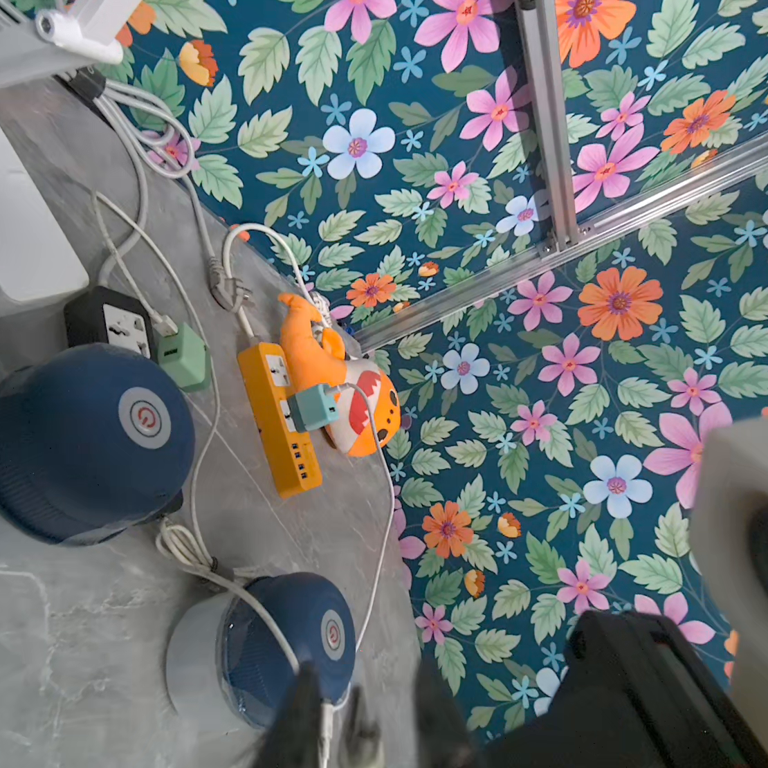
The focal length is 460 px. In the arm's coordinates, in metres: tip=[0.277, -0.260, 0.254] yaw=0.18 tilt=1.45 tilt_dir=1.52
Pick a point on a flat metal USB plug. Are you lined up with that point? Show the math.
Flat metal USB plug: at (360, 747)
Spot straight below the gripper: (376, 680)
Error right in the image ≈ 0.002 m
Error up in the image ≈ -0.010 m
Image right, in the arm's axes = (cos(yaw), sin(yaw)) = (cos(0.18), sin(0.18)) = (0.984, 0.179)
Image up, in the arm's axes = (-sin(yaw), cos(yaw)) = (-0.179, 0.984)
Move = error right * image right + error up * image up = 0.002 * (0.984, 0.179) + (-0.010) * (-0.179, 0.984) = (0.004, -0.009) m
Target = tip + move = (0.277, -0.260) + (0.004, -0.009) = (0.281, -0.269) m
Length of the move = sqrt(0.004^2 + (-0.009)^2) = 0.010 m
Lined up (within 0.02 m)? 0.010 < 0.02, so yes
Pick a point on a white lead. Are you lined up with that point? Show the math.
White lead: at (259, 609)
Spot straight below the gripper: (376, 680)
Error right in the image ≈ 0.117 m (as if seen from straight overhead; perspective puts the point's pixel left of the landing spot)
Error up in the image ≈ 0.103 m
Image right, in the arm's axes = (cos(yaw), sin(yaw)) = (cos(0.18), sin(0.18)) = (0.984, 0.179)
Image up, in the arm's axes = (-sin(yaw), cos(yaw)) = (-0.179, 0.984)
Move = error right * image right + error up * image up = 0.117 * (0.984, 0.179) + 0.103 * (-0.179, 0.984) = (0.097, 0.122) m
Target = tip + move = (0.277, -0.260) + (0.097, 0.122) = (0.374, -0.138) m
Length of the move = sqrt(0.097^2 + 0.122^2) = 0.156 m
Lined up (within 0.02 m)? 0.156 >= 0.02, so no
